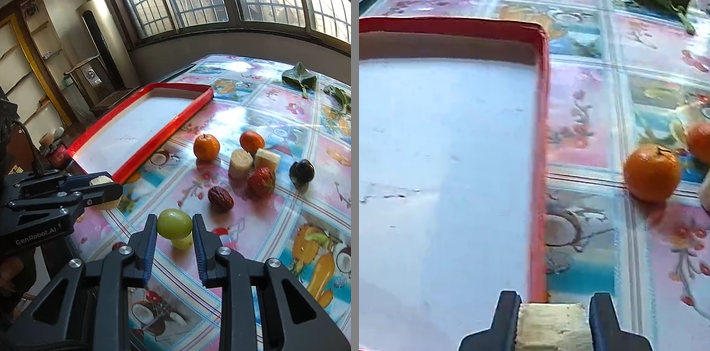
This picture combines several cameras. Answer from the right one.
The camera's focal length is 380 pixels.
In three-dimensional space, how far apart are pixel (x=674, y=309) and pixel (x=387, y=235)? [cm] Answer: I get 15.9 cm.
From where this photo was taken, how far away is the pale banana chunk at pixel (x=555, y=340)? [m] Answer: Roughly 0.093 m.
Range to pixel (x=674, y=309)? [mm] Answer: It's about 183 mm away.
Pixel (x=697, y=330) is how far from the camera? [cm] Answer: It's 17.4 cm away.
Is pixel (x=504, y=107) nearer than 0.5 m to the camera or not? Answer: Yes.
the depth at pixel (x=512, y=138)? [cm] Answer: The camera is 25.8 cm from pixel (x=512, y=138).
